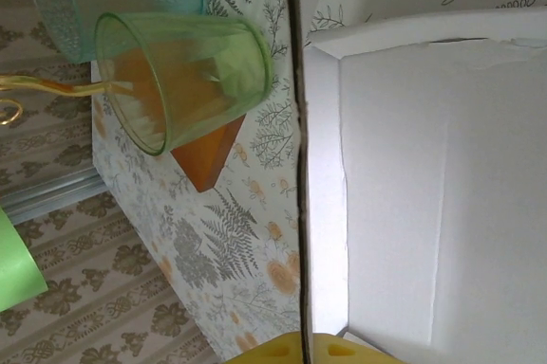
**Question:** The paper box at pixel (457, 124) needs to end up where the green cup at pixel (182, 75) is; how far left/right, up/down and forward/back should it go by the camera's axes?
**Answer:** left by 141 millimeters, up by 33 millimeters and forward by 26 millimeters

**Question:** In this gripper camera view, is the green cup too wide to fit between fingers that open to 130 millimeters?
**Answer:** no

